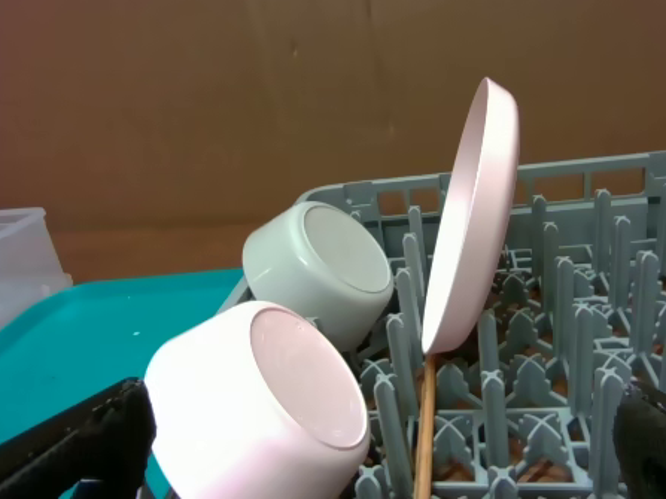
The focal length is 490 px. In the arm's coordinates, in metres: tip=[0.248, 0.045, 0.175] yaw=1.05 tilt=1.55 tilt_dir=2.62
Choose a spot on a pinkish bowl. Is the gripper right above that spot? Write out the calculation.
Pinkish bowl: at (267, 395)
Spot straight below the gripper: below the picture
Gap right in the picture ≈ -0.058 m
Gap up in the picture ≈ 0.081 m
Picture right, in the arm's axes = (cos(yaw), sin(yaw)) = (cos(1.05), sin(1.05)) = (0.498, 0.867)
Picture up, in the arm's axes = (-sin(yaw), cos(yaw)) = (-0.867, 0.498)
Move = gap right × picture right + gap up × picture up = -0.058 × (0.498, 0.867) + 0.081 × (-0.867, 0.498) = (-0.099, -0.010) m
Goal = tip + move = (0.248, 0.045) + (-0.099, -0.010) = (0.149, 0.035) m
Distance to move = √((-0.099)² + (-0.010)²) = 0.100 m
Lined up (within 0.02 m)? 0.100 ≥ 0.02, so no
